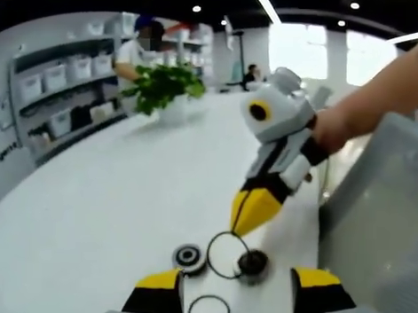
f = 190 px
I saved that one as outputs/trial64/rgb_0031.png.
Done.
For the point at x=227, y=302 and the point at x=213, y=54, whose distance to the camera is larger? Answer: The point at x=213, y=54
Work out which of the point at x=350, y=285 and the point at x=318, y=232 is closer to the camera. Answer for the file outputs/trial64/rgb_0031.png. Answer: The point at x=350, y=285
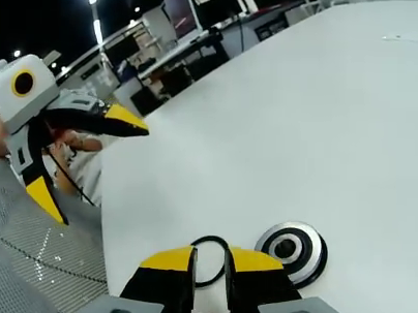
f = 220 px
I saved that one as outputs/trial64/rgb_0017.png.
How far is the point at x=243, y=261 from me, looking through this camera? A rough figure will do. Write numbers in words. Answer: Nine centimetres
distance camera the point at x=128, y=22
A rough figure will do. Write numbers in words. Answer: Three hundred fifty-five centimetres
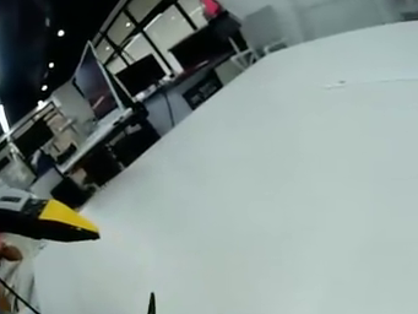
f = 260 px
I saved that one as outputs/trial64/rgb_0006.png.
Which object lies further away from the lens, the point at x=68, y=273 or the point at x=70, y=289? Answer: The point at x=68, y=273
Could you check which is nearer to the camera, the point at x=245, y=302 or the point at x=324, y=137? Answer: The point at x=245, y=302
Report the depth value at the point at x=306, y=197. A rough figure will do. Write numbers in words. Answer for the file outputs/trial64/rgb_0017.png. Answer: Sixteen centimetres
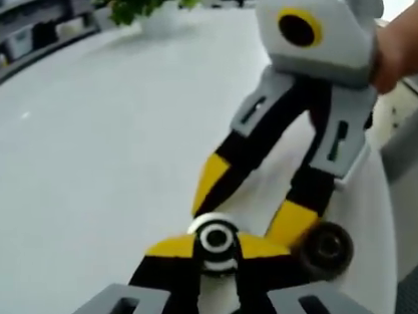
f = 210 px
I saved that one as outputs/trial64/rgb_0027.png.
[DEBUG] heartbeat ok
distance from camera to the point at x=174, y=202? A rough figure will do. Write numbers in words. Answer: Seventeen centimetres
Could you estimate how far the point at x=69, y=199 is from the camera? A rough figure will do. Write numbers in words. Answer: Seventeen centimetres
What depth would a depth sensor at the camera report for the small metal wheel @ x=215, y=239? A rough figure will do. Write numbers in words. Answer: Thirteen centimetres
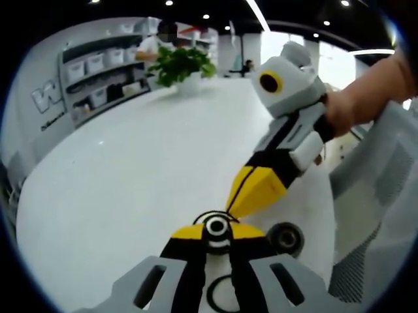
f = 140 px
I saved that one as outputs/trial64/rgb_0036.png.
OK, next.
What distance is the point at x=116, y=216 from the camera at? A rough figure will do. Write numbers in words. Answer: Fifteen centimetres
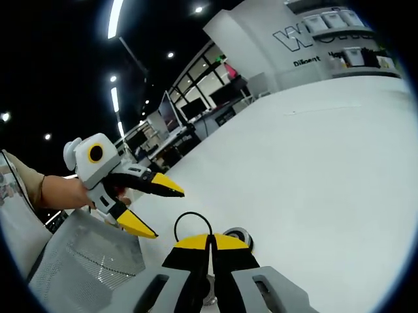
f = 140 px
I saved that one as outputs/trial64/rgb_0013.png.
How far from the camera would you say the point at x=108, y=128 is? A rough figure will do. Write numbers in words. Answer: Three hundred six centimetres
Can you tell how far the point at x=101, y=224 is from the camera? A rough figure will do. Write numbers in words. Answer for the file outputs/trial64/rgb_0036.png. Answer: Thirteen centimetres
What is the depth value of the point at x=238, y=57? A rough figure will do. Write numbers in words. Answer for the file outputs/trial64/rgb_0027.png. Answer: Forty-two centimetres
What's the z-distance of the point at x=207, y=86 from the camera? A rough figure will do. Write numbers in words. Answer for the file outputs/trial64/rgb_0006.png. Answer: Two hundred one centimetres
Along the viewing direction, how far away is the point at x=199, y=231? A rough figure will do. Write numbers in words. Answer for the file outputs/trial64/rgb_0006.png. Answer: Twenty-six centimetres
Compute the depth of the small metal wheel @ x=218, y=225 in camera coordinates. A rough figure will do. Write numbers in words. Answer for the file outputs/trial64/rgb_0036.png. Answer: Twelve centimetres
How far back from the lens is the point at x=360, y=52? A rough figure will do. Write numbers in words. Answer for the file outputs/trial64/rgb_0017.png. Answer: Twenty-seven centimetres
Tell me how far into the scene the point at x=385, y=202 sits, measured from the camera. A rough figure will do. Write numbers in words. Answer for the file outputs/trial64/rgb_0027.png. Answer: Fifteen centimetres
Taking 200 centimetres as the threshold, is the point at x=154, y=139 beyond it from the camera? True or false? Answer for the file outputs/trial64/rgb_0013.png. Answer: True
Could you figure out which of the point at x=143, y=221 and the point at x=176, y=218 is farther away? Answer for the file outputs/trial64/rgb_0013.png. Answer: The point at x=143, y=221
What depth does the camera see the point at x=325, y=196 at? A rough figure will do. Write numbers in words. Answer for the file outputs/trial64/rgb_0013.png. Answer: Thirteen centimetres
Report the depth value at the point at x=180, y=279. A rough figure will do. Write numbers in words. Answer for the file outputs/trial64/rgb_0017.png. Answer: Eight centimetres
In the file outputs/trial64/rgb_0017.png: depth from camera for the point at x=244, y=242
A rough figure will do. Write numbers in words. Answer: Fifteen centimetres
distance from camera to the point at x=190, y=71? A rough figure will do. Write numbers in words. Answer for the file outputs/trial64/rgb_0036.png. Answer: Fifty-eight centimetres
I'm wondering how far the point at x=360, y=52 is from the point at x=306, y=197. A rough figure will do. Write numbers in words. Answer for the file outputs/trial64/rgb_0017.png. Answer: Thirty centimetres
